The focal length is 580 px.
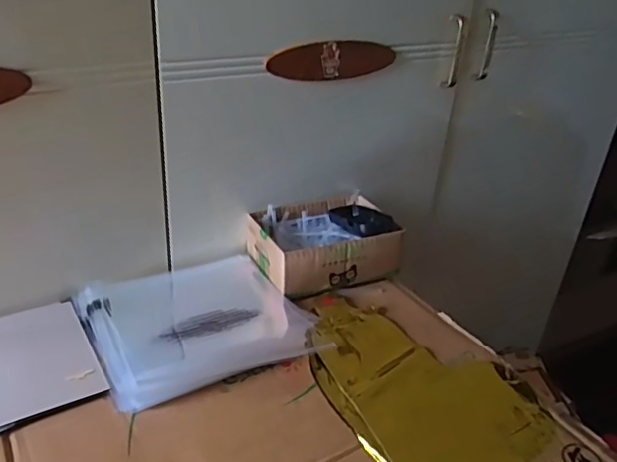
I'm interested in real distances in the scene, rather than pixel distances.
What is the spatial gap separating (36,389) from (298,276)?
1.055ft

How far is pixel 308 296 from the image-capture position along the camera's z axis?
30.26 inches

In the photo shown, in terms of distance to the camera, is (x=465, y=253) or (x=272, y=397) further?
(x=465, y=253)

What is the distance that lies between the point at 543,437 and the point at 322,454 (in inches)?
9.24

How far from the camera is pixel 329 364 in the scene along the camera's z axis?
65.0 cm

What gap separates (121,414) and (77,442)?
0.05 meters

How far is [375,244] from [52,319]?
0.41m

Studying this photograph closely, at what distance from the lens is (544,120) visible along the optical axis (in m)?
1.26

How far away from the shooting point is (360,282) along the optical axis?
2.621 ft

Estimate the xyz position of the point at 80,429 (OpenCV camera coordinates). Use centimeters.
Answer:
(-22.1, 19.2, 55.9)

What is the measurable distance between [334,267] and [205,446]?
0.30m

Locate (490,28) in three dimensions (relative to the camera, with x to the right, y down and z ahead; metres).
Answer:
(0.276, -0.308, 0.877)

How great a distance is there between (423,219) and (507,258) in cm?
46.7

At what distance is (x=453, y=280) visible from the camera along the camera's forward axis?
1459 mm

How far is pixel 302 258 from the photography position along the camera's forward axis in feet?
2.41

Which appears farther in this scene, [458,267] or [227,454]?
[458,267]

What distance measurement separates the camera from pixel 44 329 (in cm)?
67.1

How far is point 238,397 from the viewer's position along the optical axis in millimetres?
610

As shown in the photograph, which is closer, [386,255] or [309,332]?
[309,332]

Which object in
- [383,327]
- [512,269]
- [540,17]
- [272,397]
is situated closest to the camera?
[272,397]

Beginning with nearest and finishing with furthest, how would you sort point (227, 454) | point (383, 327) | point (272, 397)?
1. point (227, 454)
2. point (272, 397)
3. point (383, 327)

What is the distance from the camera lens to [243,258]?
82.2 centimetres

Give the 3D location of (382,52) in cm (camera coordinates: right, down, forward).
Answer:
(10.2, -24.7, 79.8)
